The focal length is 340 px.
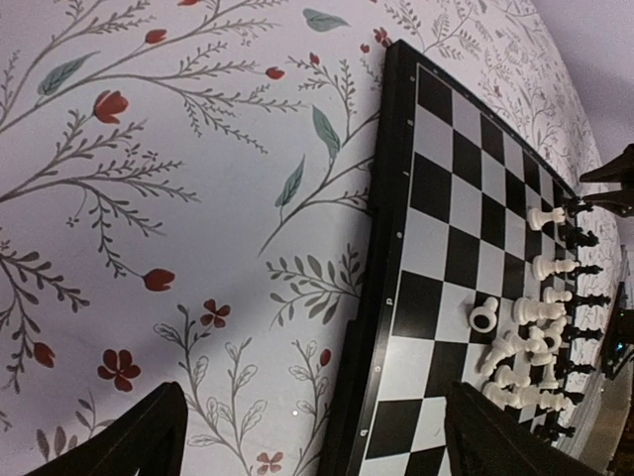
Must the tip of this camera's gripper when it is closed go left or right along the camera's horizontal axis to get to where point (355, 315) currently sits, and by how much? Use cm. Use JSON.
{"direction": "right", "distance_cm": 2.0}

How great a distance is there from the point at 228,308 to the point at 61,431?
90 millimetres

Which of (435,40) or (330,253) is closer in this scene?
(330,253)

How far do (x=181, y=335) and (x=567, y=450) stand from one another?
0.505 meters

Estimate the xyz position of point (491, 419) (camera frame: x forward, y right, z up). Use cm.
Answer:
(6.7, 4.4, -4.6)

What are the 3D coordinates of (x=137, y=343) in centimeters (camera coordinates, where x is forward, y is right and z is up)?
(11.3, -6.8, -4.2)

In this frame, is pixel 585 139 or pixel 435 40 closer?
pixel 435 40

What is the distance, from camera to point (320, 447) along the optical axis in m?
0.143

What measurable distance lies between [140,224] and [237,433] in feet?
0.316

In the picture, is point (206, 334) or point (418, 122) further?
point (418, 122)

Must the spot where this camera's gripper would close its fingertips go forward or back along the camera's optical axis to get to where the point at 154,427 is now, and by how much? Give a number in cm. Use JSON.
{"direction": "back", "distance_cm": 2.1}

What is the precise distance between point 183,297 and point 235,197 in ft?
0.151

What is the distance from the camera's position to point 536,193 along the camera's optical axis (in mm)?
241

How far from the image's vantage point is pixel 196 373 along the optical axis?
122 mm

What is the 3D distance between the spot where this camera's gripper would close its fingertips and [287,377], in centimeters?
5.0

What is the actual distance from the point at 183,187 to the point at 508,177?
0.217m

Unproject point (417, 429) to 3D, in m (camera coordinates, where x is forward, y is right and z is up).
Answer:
(0.152, 0.055, -0.104)

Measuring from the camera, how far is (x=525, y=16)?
1.214ft

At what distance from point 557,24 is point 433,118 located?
55.7cm

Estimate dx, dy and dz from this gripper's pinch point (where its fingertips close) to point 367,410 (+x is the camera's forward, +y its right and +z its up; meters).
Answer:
(0.045, 0.024, -0.028)

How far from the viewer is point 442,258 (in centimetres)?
17.1

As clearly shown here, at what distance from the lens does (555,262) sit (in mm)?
231

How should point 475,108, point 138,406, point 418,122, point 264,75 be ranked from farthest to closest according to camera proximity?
point 475,108
point 418,122
point 264,75
point 138,406

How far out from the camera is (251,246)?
140 mm

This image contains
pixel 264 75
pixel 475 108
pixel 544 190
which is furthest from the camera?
pixel 544 190

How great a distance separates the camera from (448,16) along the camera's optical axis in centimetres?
24.4

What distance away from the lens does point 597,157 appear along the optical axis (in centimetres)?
45.0
